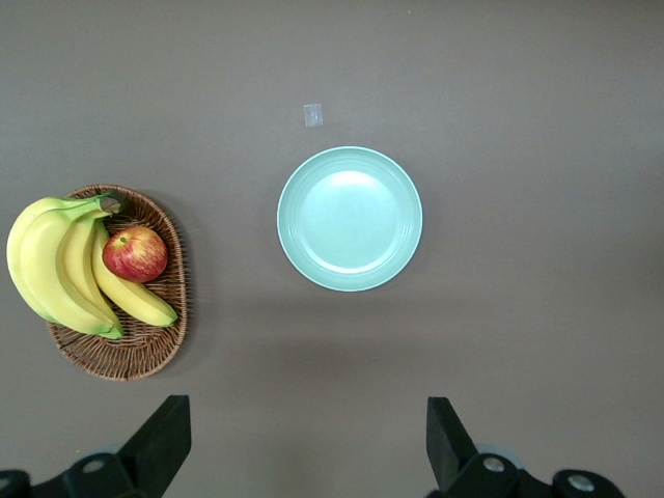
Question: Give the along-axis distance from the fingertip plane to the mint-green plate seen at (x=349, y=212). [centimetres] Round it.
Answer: 41 centimetres.

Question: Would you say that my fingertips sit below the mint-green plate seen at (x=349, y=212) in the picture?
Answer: Yes.

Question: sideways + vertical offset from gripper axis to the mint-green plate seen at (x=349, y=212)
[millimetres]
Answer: Right 29 millimetres and up 85 millimetres.

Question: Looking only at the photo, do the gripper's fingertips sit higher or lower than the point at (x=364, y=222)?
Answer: Lower.

